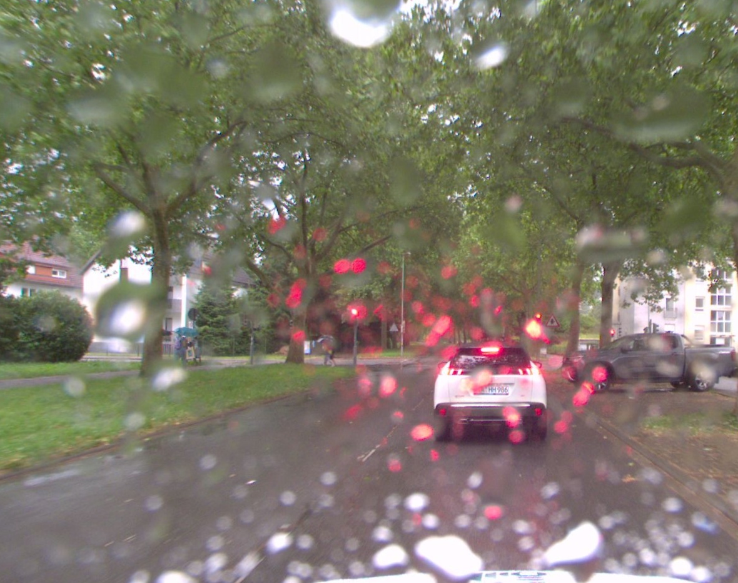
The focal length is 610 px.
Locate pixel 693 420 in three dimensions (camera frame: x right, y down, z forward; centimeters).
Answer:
(563, 219, 951)

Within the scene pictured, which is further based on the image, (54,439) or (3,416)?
(3,416)

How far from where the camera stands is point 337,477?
22.7 ft

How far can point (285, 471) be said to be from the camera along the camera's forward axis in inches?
290

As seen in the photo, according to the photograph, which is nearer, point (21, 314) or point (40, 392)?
point (40, 392)

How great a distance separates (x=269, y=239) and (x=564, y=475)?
27880mm

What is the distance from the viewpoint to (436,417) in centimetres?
889

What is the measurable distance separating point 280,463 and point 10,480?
2920 millimetres

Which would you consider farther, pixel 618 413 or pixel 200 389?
pixel 200 389

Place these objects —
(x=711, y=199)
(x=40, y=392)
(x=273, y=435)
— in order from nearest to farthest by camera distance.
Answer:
(x=273, y=435) → (x=711, y=199) → (x=40, y=392)

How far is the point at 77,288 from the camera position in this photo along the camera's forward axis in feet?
243

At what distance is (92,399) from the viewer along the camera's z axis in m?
14.3

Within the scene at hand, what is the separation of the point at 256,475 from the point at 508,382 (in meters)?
3.75

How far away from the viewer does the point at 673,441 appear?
8.06 m

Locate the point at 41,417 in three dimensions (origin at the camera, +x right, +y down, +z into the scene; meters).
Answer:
(-5.42, 2.18, 11.63)

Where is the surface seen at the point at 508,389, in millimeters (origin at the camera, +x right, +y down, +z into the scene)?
(2092, 1419, 8667)

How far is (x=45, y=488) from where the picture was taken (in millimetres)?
7278

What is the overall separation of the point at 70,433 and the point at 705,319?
5559 centimetres

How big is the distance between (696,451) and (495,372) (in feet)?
9.94

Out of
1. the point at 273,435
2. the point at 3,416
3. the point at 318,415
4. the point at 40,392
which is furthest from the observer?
the point at 40,392

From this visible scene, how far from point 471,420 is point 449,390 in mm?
554

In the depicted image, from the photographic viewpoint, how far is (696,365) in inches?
666

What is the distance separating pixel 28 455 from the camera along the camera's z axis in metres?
8.32
